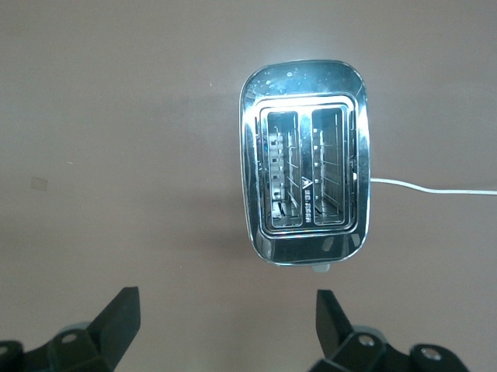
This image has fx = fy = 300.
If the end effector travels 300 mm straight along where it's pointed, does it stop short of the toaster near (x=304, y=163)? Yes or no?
No
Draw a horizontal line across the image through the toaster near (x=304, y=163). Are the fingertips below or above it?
Below
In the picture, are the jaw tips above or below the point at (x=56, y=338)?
Above
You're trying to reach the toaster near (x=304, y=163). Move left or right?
right
